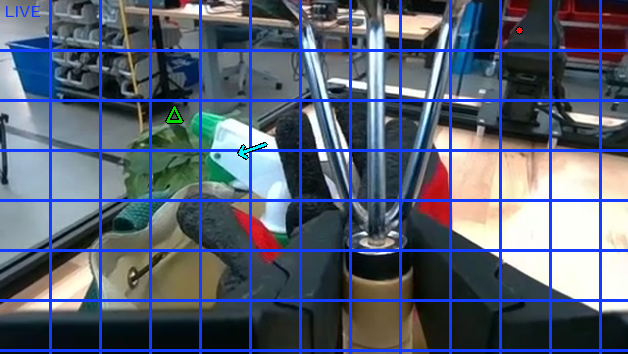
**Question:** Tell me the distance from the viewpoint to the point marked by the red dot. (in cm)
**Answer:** 56.4cm

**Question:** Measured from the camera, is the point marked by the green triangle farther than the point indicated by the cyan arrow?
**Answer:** yes

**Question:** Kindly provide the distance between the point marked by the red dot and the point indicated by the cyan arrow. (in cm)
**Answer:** 52.5cm

